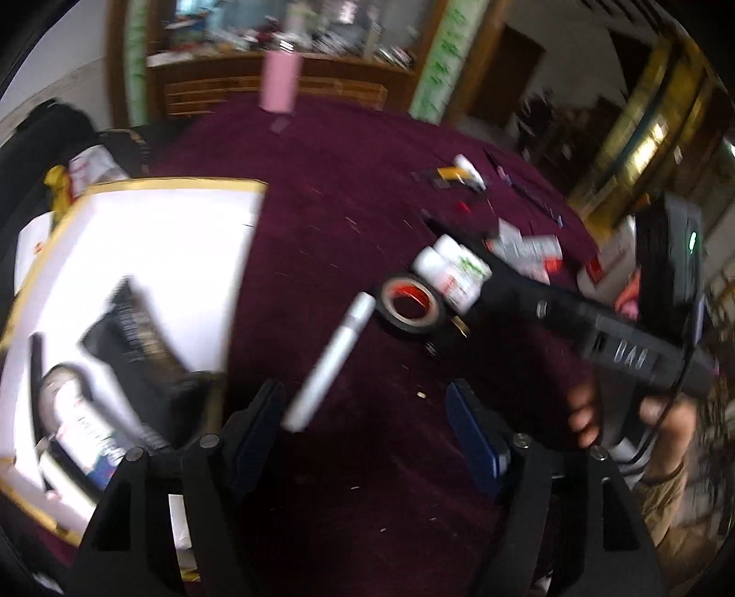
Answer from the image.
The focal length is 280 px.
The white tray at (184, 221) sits 234 millimetres from the camera.
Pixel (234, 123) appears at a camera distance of 400 millimetres.
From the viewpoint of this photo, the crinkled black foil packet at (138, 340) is 138 millimetres away.
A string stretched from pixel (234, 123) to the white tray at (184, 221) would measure 312 millimetres.
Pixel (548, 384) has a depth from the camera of 240 millimetres.
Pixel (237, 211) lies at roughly 256 millimetres from the camera.
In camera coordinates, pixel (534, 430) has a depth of 207 millimetres.
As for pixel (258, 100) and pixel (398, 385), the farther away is pixel (258, 100).
